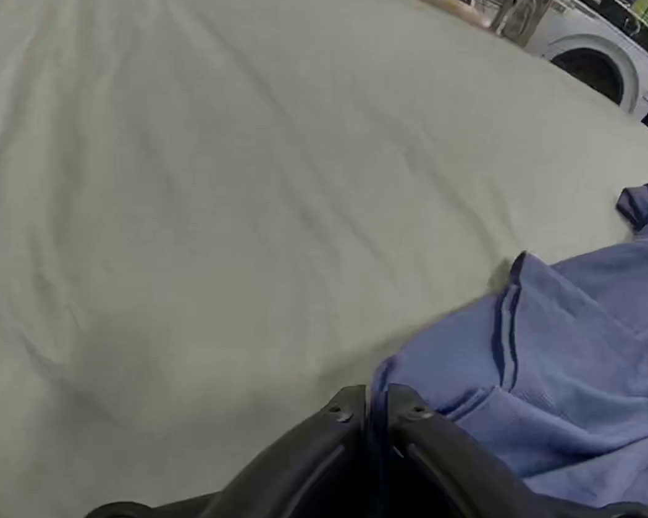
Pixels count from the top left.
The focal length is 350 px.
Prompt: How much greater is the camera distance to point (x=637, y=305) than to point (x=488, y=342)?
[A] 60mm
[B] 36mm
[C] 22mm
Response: B

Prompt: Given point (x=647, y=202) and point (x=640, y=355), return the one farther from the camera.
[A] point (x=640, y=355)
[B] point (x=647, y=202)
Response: B

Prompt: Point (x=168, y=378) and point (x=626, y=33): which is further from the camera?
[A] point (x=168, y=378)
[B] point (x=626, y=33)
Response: B

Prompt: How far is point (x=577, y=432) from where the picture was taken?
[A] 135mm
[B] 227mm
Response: A

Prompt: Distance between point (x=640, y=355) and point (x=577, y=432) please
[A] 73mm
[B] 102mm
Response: B

